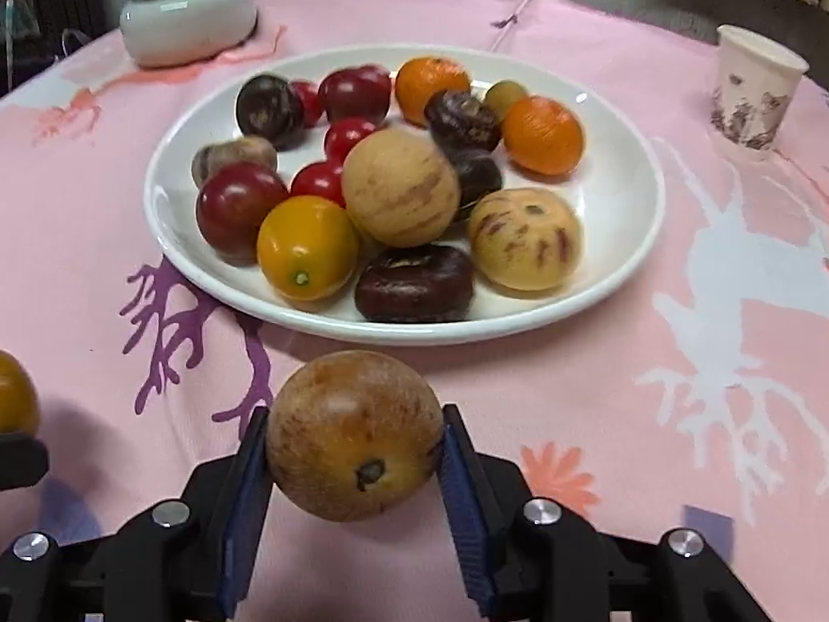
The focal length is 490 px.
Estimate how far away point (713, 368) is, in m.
0.162
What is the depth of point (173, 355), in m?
0.178
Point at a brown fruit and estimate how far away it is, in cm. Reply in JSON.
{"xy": [354, 424], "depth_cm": 9.9}
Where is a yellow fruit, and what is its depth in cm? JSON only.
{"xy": [527, 236], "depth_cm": 16.7}
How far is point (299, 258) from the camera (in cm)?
16.7
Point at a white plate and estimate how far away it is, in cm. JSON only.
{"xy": [616, 185], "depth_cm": 22.1}
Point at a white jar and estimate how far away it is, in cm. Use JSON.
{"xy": [185, 12], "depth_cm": 37.0}
